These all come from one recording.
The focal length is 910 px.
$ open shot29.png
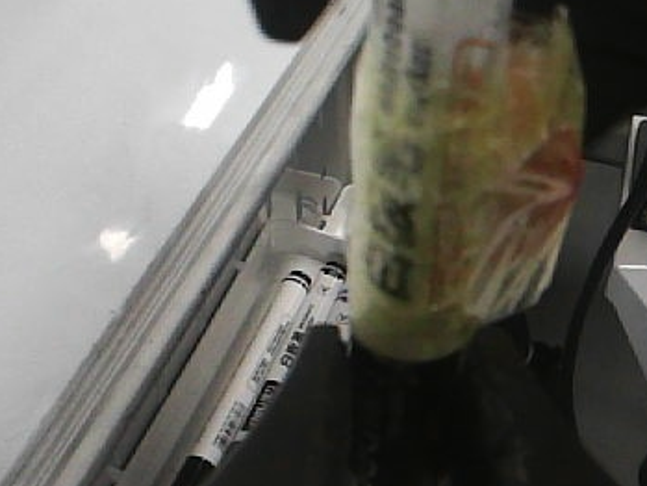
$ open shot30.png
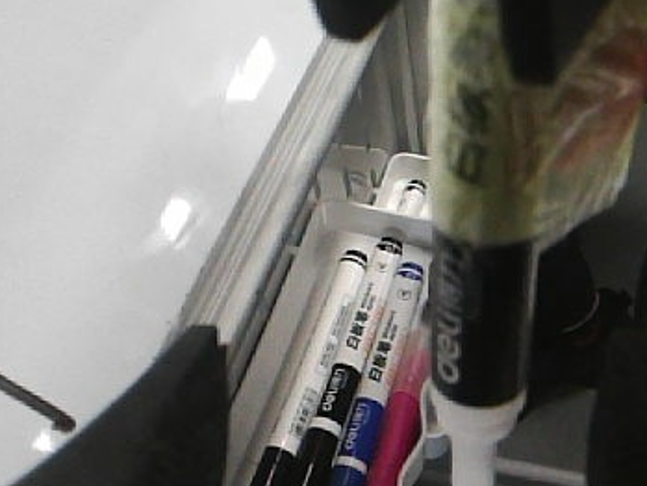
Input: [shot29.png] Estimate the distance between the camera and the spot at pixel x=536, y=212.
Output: 10.1 centimeters
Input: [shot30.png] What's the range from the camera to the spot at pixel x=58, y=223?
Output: 26.8 centimeters
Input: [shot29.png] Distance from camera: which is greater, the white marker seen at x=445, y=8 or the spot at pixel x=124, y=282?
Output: the spot at pixel x=124, y=282
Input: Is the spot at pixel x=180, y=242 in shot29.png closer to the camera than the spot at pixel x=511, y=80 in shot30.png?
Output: no
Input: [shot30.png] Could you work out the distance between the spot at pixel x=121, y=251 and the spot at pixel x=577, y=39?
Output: 20.6 centimeters
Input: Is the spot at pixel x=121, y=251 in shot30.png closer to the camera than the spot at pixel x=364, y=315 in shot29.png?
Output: no
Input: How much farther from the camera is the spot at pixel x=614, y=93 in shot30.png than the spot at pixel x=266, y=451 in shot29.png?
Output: 3.0 centimeters
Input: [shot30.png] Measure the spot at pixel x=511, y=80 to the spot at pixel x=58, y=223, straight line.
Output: 19.3 centimeters
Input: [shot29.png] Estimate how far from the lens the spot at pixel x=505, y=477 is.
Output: 8.2 centimeters
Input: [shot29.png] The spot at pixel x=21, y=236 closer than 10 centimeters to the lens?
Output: no
